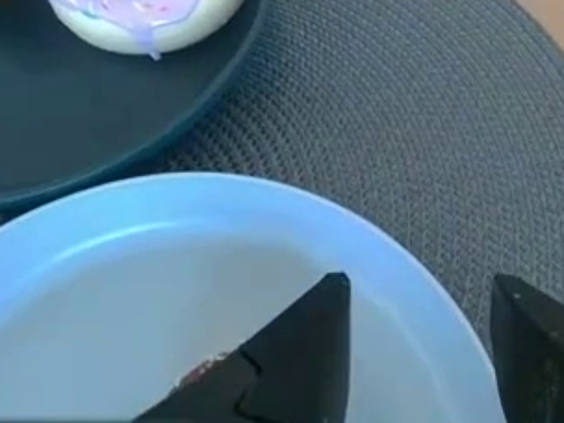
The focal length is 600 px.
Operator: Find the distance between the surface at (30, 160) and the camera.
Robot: I'd estimate 23.9 centimeters.
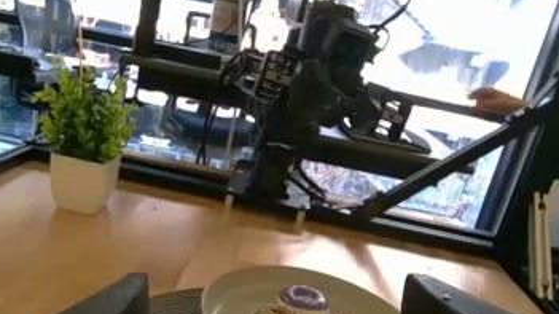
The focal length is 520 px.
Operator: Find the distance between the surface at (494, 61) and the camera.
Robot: I'd estimate 337.7 centimeters.
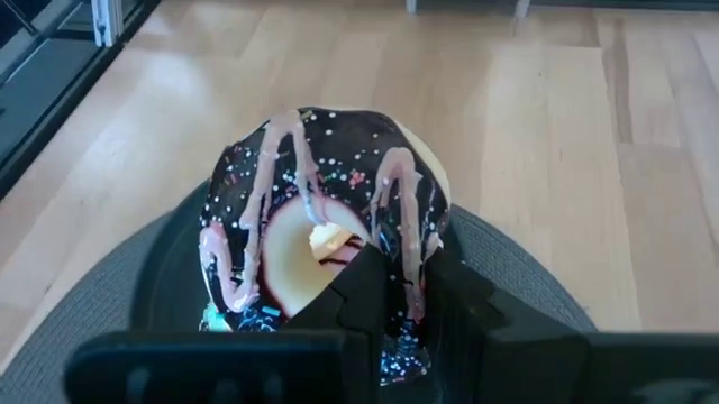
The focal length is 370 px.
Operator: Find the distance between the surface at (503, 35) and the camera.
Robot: I'd estimate 34.2 centimeters.
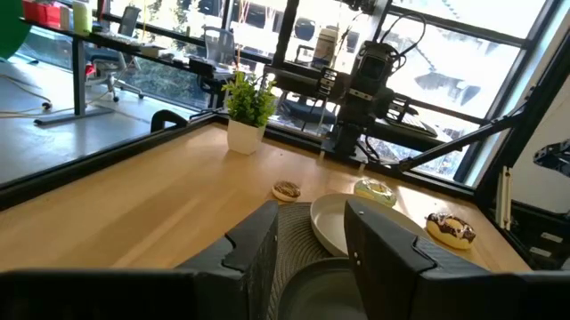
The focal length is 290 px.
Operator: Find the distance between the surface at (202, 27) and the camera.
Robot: I'd estimate 352.4 centimeters.
